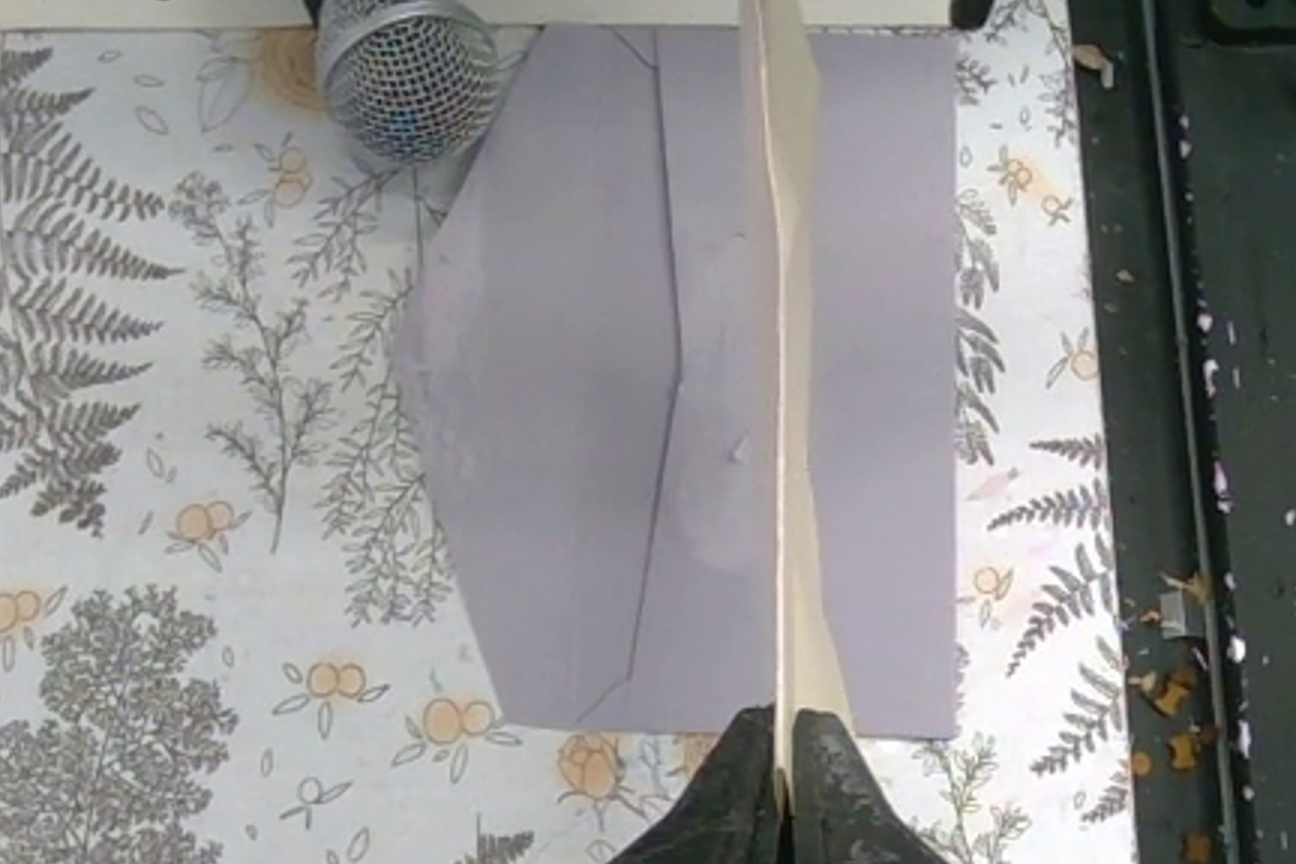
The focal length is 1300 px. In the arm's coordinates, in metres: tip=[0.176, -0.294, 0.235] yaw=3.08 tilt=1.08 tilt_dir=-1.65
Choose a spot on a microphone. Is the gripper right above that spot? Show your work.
Microphone: pixel (409, 67)
Spot straight below the gripper: (788, 806)
Error right in the image ≈ -0.104 m
Error up in the image ≈ 0.198 m
Image right, in the arm's axes = (cos(yaw), sin(yaw)) = (cos(3.08), sin(3.08)) = (-0.998, 0.062)
Image up, in the arm's axes = (-sin(yaw), cos(yaw)) = (-0.062, -0.998)
Move = error right × image right + error up × image up = -0.104 × (-0.998, 0.062) + 0.198 × (-0.062, -0.998) = (0.092, -0.204) m
Goal = tip + move = (0.176, -0.294) + (0.092, -0.204) = (0.268, -0.498) m
Distance to move = √(0.092² + (-0.204)²) = 0.224 m
Lined up (within 0.02 m)? 0.224 ≥ 0.02, so no
